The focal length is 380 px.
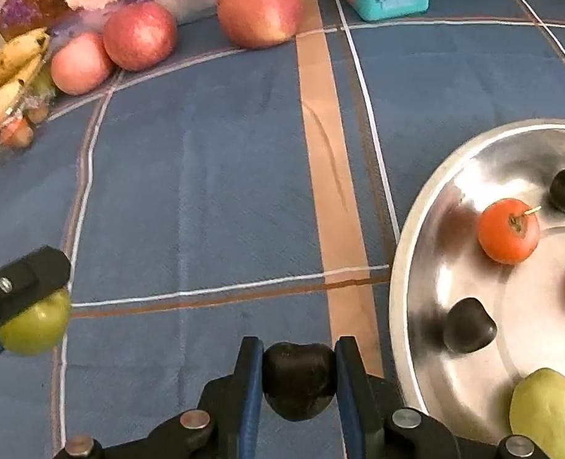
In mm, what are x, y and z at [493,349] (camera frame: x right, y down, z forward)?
(111, 62, 169)

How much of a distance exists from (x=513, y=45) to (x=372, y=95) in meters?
0.148

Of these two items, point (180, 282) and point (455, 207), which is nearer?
point (455, 207)

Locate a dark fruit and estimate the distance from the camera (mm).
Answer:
(300, 379), 109 mm

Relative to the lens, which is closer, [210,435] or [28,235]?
[210,435]

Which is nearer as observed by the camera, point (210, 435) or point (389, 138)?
point (210, 435)

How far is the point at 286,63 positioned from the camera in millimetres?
286

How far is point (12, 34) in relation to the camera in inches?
13.28

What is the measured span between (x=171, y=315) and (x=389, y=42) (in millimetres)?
263

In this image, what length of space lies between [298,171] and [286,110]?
0.176 ft

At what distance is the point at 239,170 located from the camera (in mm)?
250

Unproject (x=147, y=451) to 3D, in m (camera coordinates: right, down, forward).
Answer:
(-0.028, 0.044, 0.064)

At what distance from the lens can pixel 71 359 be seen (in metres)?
0.224

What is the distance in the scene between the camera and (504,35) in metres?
0.258

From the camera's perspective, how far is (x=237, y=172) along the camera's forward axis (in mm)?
249

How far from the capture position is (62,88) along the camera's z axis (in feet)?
1.120

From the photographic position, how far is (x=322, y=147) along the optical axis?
23.9 centimetres

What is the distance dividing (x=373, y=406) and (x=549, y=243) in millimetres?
175
